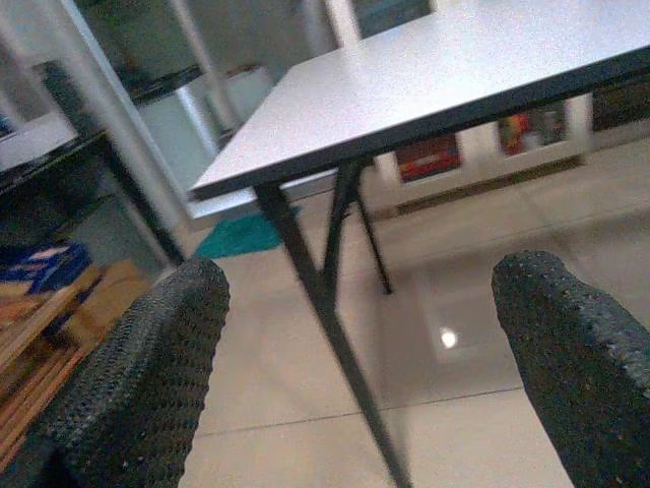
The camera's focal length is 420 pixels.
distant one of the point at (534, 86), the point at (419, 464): point at (419, 464)
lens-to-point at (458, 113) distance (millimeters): 379
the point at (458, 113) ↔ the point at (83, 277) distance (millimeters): 1274
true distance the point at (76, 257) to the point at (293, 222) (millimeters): 1041
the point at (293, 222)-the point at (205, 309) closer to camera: point at (205, 309)
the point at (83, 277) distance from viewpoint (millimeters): 1283
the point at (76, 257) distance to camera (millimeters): 1263
